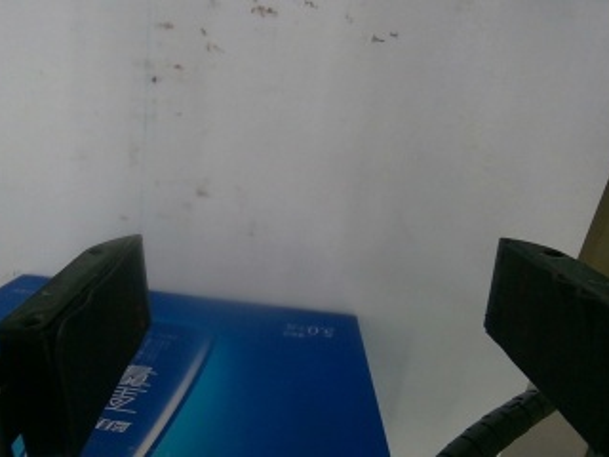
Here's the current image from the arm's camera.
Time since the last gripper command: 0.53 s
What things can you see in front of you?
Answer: A flat blue item with pale printing, a marked whitish surface, a dark ribbed cable or tube, and two black gripper fingers.
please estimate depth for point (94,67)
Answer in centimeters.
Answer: roughly 24.6 cm
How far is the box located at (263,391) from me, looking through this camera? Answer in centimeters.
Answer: roughly 21.0 cm
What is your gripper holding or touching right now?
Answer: Nothing that can be seen
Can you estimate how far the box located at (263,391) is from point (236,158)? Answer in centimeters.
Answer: roughly 14.1 cm
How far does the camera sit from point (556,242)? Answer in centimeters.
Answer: roughly 28.6 cm
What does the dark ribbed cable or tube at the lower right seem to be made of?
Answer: Probably plastic or rubber
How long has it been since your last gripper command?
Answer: 0.53 s
